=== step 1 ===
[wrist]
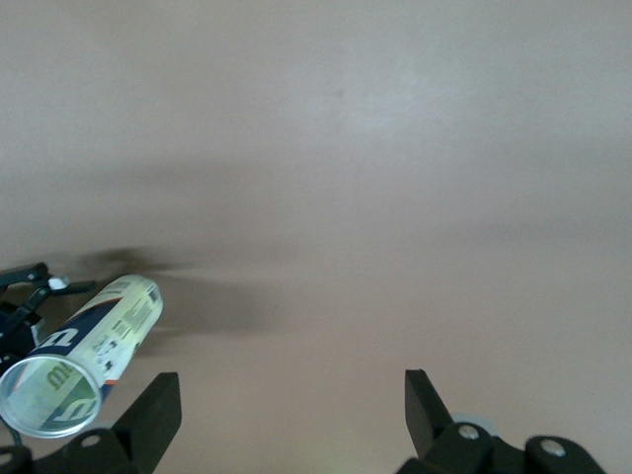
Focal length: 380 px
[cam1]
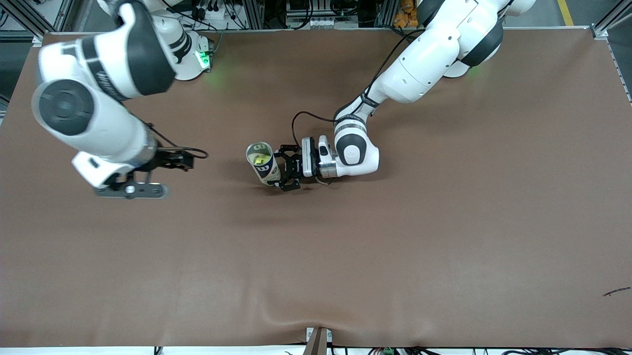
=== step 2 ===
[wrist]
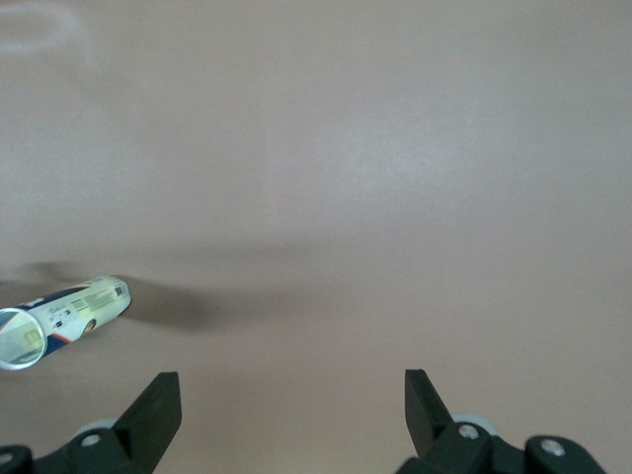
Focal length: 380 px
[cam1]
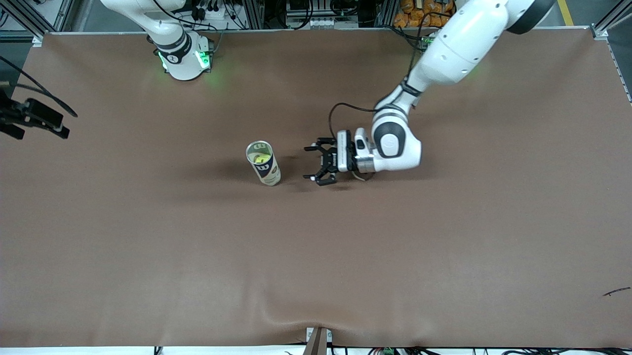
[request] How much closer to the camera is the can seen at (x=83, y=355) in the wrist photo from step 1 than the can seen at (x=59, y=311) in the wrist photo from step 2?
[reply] 17.1 centimeters
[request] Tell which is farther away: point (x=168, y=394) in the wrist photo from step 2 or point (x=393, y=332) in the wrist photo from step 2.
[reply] point (x=393, y=332) in the wrist photo from step 2
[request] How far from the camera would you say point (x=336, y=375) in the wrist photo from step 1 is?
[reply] approximately 57.2 centimeters
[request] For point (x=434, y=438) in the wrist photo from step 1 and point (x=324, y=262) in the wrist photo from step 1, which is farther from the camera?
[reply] point (x=324, y=262) in the wrist photo from step 1
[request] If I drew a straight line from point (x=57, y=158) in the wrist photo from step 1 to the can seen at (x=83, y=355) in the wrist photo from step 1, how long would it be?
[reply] approximately 25.7 centimeters
